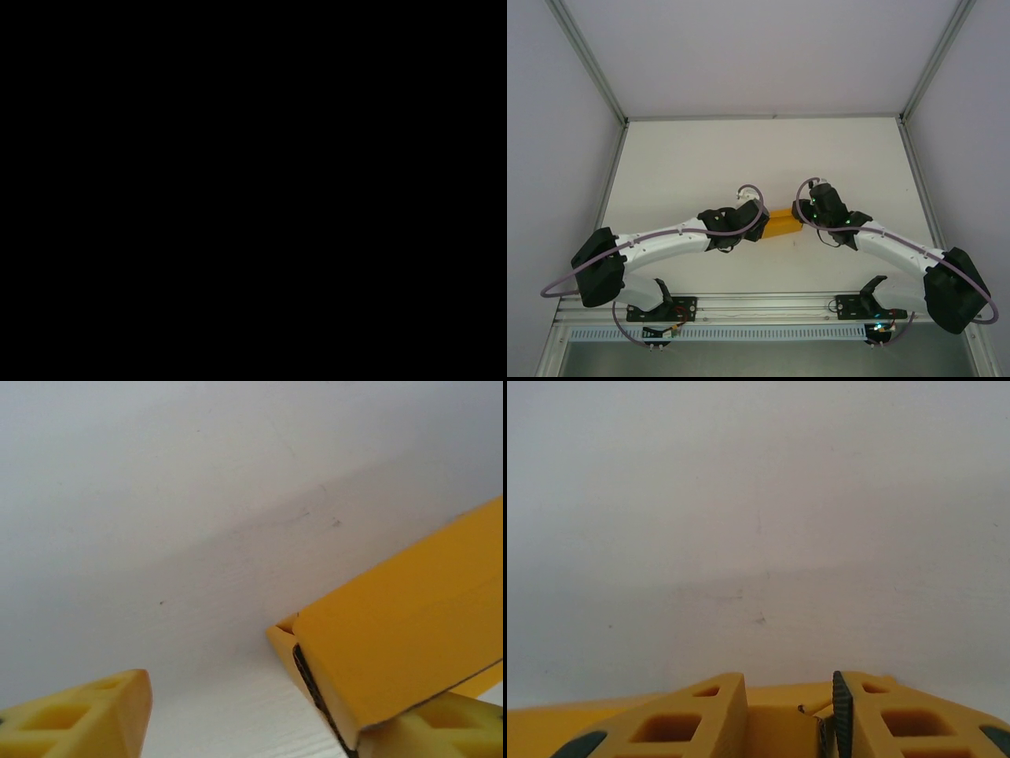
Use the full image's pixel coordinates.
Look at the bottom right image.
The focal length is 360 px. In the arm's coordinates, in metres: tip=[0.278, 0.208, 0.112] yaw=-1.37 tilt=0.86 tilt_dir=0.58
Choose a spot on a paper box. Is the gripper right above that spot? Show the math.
Paper box: pixel (774, 731)
Going straight down, the gripper lands at: (798, 691)
Gap right in the picture ≈ -0.004 m
Gap up in the picture ≈ -0.008 m
Picture right, in the arm's axes = (cos(yaw), sin(yaw)) = (cos(-1.37), sin(-1.37)) = (0.199, -0.980)
Picture up, in the arm's axes = (-sin(yaw), cos(yaw)) = (0.980, 0.199)
Move = gap right * picture right + gap up * picture up = -0.004 * (0.199, -0.980) + (-0.008) * (0.980, 0.199) = (-0.009, 0.002) m
New position = tip + move = (0.278, 0.208) + (-0.009, 0.002) = (0.269, 0.210) m
Length of the move = sqrt((-0.009)^2 + 0.002^2) = 0.009 m
Lined up (within 0.02 m)? 0.009 < 0.02, so yes
